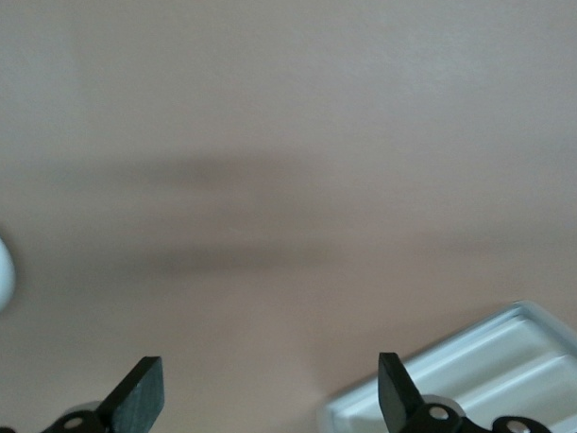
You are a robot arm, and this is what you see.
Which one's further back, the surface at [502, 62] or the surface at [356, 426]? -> the surface at [356, 426]
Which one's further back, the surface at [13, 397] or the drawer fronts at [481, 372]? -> the surface at [13, 397]
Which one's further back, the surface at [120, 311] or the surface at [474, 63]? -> the surface at [120, 311]
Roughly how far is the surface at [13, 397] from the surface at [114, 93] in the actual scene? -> about 39.4 cm
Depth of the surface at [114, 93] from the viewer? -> about 35.5 cm
